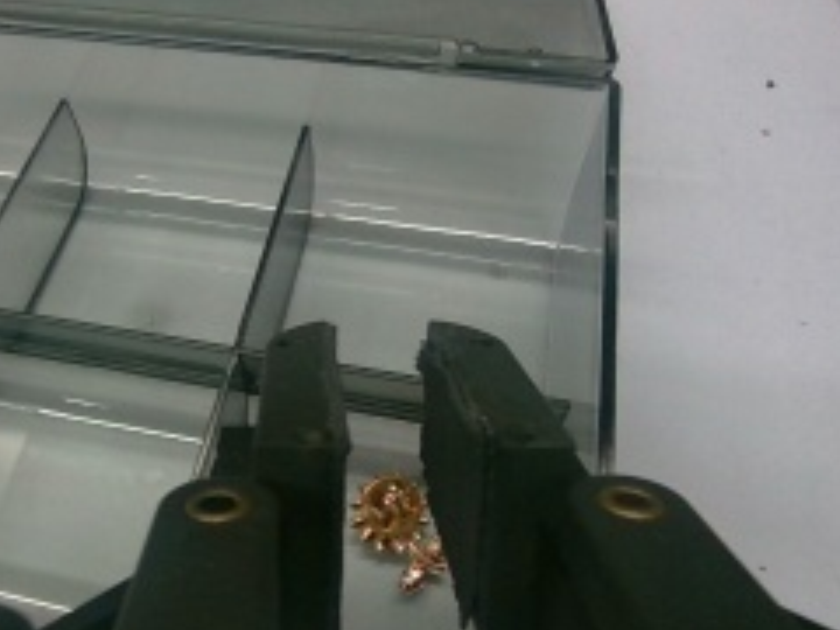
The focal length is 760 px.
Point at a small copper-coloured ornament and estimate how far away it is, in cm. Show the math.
Location: (390, 512)
Edges: (375, 544), (409, 476)
Apparent size = √((409 - 375)² + (544 - 476)²) = 76 px
Physical size ≈ 1.5 cm
Depth = focal length · physical size / apparent size = 760 · 1.5 / 76 = 15.0 cm
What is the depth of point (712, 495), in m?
0.150
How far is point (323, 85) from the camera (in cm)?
16.5
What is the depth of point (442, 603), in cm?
13.9
